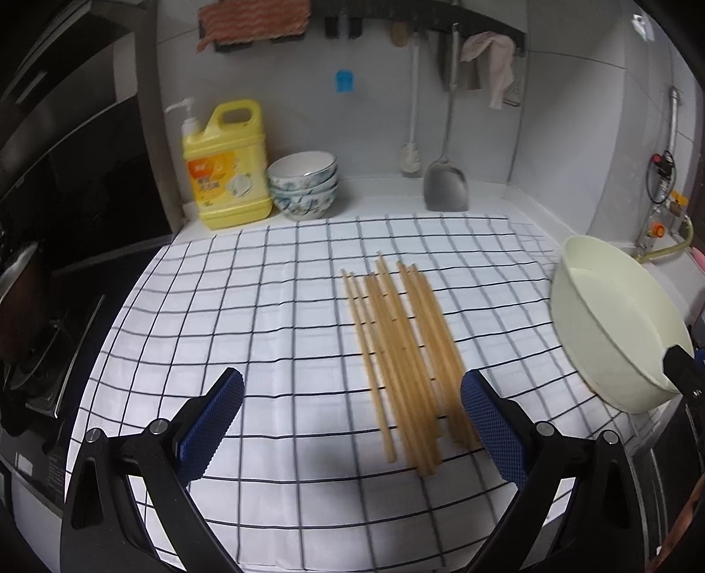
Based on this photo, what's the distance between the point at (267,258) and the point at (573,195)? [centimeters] 56.6 cm.
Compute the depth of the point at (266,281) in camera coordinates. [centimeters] 33.4 cm.
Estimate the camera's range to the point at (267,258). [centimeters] 36.7 cm.
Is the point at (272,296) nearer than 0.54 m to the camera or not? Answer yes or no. Yes.
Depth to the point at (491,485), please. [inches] 6.0 in.
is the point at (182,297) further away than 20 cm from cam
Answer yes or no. Yes.
